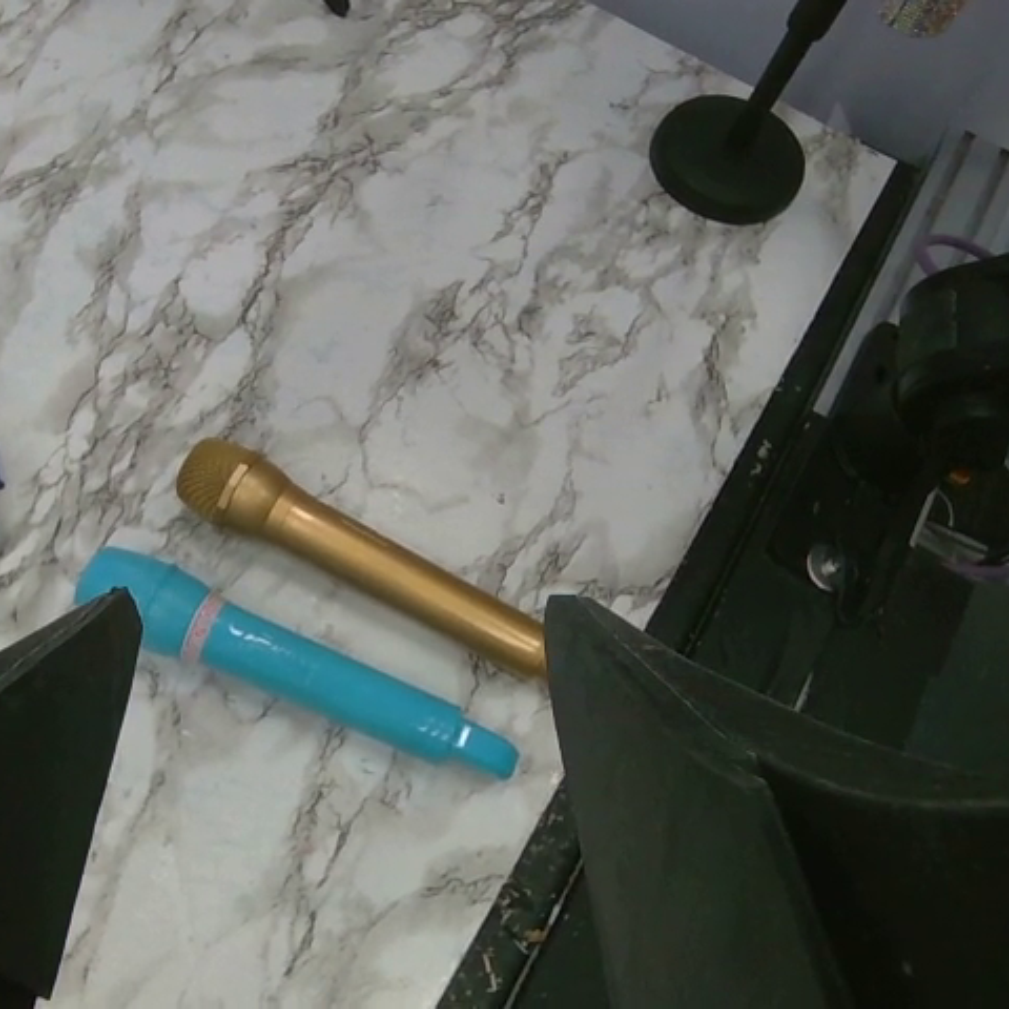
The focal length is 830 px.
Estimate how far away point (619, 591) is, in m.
0.47
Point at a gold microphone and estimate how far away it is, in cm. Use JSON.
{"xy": [230, 484], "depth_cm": 42.2}
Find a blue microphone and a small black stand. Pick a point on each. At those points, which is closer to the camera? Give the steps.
Blue microphone: pixel (192, 625), depth ~ 40.1 cm
Small black stand: pixel (728, 158), depth ~ 57.8 cm
Comparison: 40.1 < 57.8
Closer to the camera: blue microphone
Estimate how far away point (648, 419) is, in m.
0.51
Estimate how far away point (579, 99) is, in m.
0.61
